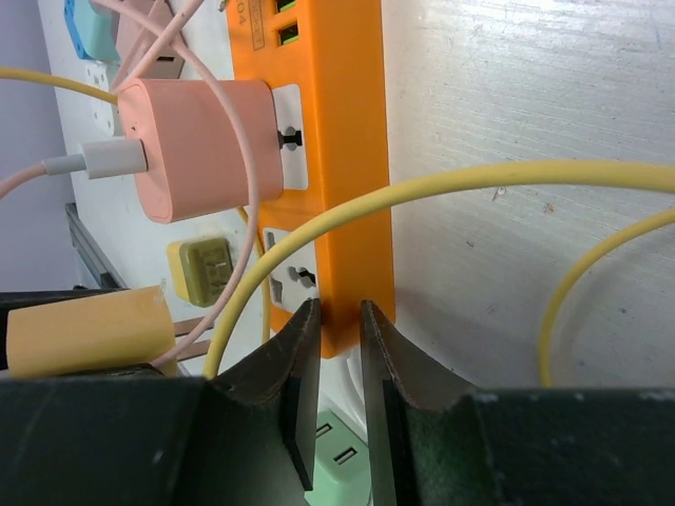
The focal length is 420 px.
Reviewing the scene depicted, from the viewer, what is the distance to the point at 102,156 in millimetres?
117

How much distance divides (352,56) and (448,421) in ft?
0.402

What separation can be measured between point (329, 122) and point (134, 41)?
0.170m

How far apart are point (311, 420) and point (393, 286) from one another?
0.222 feet

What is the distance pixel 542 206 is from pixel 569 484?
97mm

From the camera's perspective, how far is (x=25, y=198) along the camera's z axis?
613mm

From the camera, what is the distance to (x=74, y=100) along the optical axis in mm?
482

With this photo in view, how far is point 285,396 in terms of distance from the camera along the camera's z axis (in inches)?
2.74

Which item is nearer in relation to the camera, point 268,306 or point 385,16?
point 385,16

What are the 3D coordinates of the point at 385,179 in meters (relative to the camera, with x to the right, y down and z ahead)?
(0.014, -0.028, 0.148)

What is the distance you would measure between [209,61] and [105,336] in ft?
0.536

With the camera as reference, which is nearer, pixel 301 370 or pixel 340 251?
pixel 301 370

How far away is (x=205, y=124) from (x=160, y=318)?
0.224ft

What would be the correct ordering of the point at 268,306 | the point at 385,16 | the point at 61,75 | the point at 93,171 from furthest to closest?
the point at 61,75 → the point at 268,306 → the point at 385,16 → the point at 93,171

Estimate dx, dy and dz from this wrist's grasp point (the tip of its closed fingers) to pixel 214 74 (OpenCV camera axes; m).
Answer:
(-0.071, -0.120, 0.077)

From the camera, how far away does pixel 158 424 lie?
3.2 cm

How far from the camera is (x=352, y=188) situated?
0.458 feet

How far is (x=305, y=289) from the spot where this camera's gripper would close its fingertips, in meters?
0.016

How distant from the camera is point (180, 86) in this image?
0.122m

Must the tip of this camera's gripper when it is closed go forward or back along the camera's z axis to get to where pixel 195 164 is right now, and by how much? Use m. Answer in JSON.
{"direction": "back", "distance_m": 0.025}

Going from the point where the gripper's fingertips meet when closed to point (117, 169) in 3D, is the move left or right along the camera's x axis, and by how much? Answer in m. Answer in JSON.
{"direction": "left", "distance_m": 0.065}

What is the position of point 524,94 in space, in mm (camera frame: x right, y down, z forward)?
(48, -44, 110)

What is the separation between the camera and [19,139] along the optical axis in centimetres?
57.5

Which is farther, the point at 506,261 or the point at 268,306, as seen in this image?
the point at 268,306

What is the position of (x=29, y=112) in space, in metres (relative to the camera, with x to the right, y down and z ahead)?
(-0.440, -0.204, 0.568)

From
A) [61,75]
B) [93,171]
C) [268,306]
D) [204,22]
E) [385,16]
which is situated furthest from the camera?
[61,75]

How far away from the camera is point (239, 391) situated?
0.071 meters
